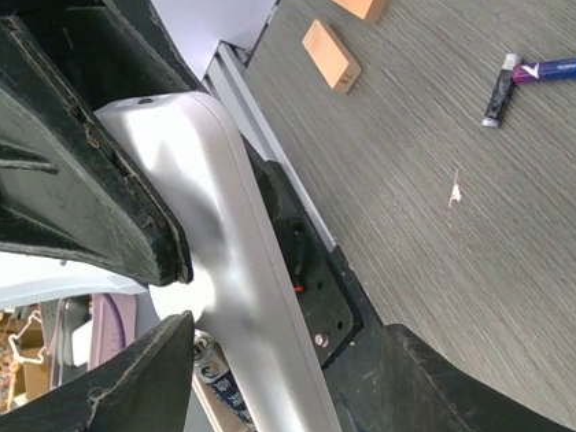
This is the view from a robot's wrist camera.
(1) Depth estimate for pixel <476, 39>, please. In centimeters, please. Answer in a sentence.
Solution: That's 37.8cm.
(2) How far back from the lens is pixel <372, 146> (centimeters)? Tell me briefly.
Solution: Estimated at 44.5cm.
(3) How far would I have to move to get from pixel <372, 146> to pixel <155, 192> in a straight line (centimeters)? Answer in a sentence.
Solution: That's roughly 33.6cm.
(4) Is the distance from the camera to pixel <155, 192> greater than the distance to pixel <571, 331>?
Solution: No
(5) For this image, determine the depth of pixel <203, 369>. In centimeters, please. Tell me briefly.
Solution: Roughly 15.7cm.
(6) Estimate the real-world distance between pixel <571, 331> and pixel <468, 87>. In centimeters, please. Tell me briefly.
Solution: Around 16.5cm.
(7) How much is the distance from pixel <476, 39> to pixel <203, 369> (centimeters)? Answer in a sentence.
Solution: They're about 30.3cm apart.
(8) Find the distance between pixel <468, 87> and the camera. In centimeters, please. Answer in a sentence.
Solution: The camera is 37.7cm from pixel <468, 87>.
